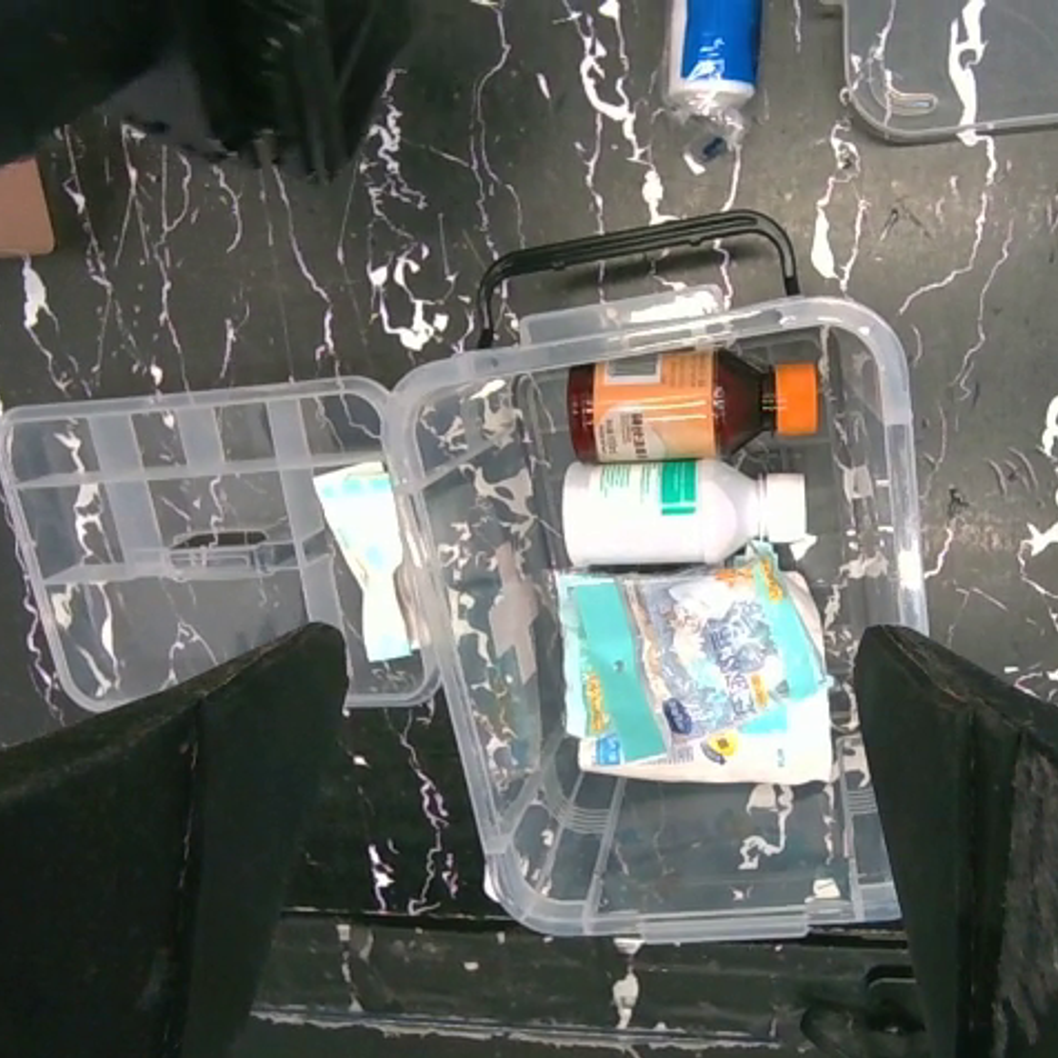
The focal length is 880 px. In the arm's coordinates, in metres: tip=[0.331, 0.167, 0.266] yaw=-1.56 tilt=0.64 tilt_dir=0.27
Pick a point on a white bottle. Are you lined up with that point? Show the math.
White bottle: pixel (681, 510)
Where the gripper would land if it went straight down: (709, 449)
Offset right in the picture ≈ -0.010 m
Offset up in the picture ≈ -0.025 m
Picture right, in the arm's axes = (cos(yaw), sin(yaw)) = (cos(-1.56), sin(-1.56)) = (0.011, -1.000)
Picture up, in the arm's axes = (-sin(yaw), cos(yaw)) = (1.000, 0.011)
Move = offset right × picture right + offset up × picture up = -0.010 × (0.011, -1.000) + (-0.025) × (1.000, 0.011) = (-0.025, 0.010) m
Goal = tip + move = (0.331, 0.167) + (-0.025, 0.010) = (0.306, 0.177) m
Length of the move = √((-0.025)² + 0.010²) = 0.027 m
Lined up (within 0.02 m)? 0.027 ≥ 0.02, so no
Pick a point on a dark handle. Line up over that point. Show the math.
Dark handle: pixel (730, 223)
Where the gripper would land if it went straight down: (709, 449)
Offset right in the picture ≈ 0.003 m
Offset up in the picture ≈ 0.088 m
Picture right, in the arm's axes = (cos(yaw), sin(yaw)) = (cos(-1.56), sin(-1.56)) = (0.011, -1.000)
Picture up, in the arm's axes = (-sin(yaw), cos(yaw)) = (1.000, 0.011)
Move = offset right × picture right + offset up × picture up = 0.003 × (0.011, -1.000) + 0.088 × (1.000, 0.011) = (0.088, -0.002) m
Goal = tip + move = (0.331, 0.167) + (0.088, -0.002) = (0.419, 0.165) m
Length of the move = √(0.088² + (-0.002)²) = 0.088 m
Already lined up (within 0.02 m)? 0.088 ≥ 0.02, so no
